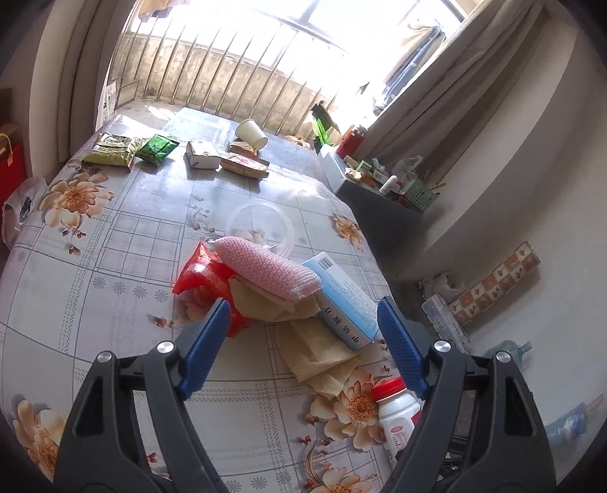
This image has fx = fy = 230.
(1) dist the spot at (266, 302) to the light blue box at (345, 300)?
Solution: About 11.1 cm apart.
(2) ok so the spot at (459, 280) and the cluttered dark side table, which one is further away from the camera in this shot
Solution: The spot at (459, 280) lies farther out.
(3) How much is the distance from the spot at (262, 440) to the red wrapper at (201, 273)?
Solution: roughly 16.7 cm
